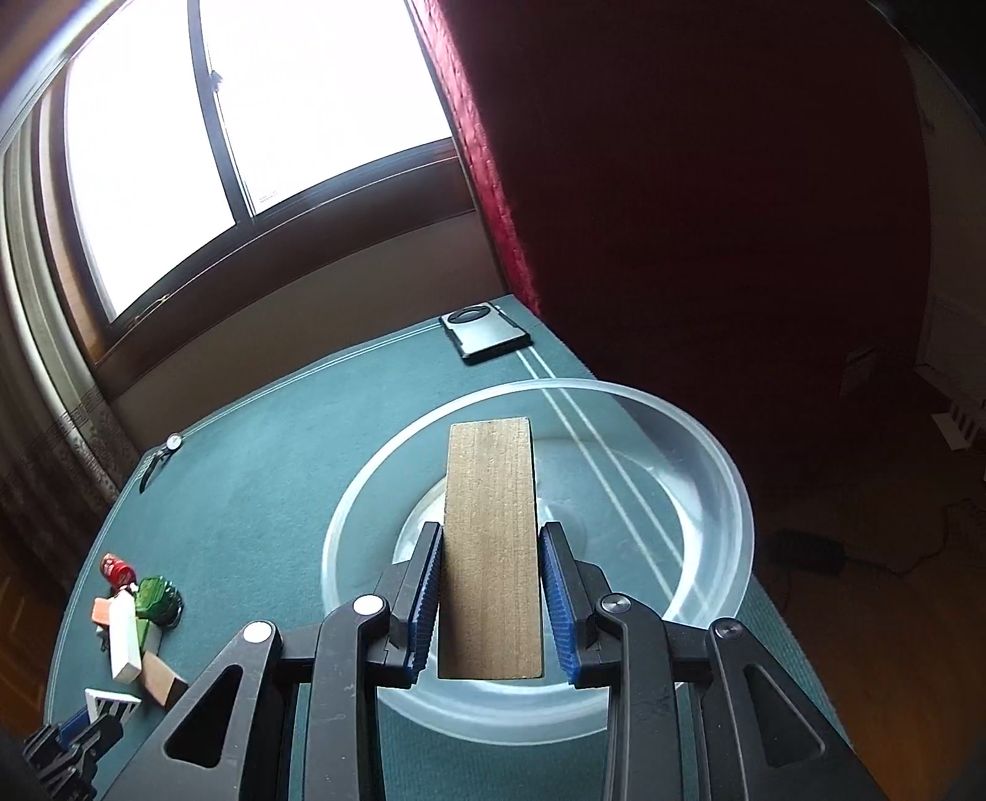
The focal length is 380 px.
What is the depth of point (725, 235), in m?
0.43
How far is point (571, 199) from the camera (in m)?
0.38
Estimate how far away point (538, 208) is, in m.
0.39
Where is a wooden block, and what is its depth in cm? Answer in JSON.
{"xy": [491, 591], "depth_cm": 10.3}
